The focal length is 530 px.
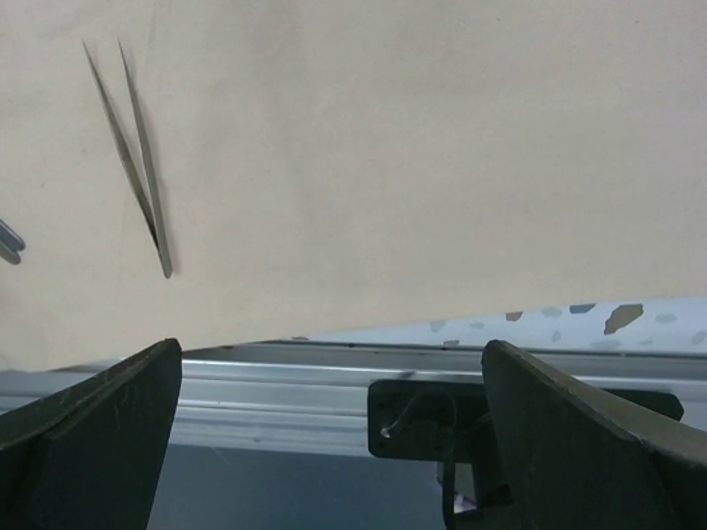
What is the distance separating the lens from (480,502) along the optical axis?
0.301m

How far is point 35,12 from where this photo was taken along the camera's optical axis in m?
0.244

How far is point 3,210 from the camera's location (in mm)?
303

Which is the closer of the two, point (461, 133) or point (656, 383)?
point (461, 133)

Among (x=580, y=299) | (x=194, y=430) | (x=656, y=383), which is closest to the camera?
(x=580, y=299)

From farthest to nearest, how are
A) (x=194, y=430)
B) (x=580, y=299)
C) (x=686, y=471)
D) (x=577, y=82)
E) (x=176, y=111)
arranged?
1. (x=194, y=430)
2. (x=580, y=299)
3. (x=176, y=111)
4. (x=577, y=82)
5. (x=686, y=471)

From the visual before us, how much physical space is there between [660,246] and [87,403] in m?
0.288

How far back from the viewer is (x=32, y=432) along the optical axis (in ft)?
0.253

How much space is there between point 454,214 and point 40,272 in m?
0.257

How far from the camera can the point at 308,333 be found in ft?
1.097

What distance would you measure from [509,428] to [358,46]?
18.4 cm

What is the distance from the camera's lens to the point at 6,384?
1.278ft

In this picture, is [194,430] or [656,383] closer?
[656,383]

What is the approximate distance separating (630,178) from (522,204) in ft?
0.171

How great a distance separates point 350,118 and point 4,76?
0.176 meters

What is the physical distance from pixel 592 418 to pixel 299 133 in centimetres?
21.1

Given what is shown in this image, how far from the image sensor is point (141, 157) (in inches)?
10.97

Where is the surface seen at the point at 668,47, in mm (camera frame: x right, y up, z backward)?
(136, 94, -234)

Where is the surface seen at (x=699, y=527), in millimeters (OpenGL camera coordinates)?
(41, -31, -61)

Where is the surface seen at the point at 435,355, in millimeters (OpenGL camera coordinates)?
(53, -58, -340)

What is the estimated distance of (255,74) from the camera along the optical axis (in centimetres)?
25.2

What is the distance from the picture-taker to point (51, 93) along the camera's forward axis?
0.263m

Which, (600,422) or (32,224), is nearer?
(600,422)
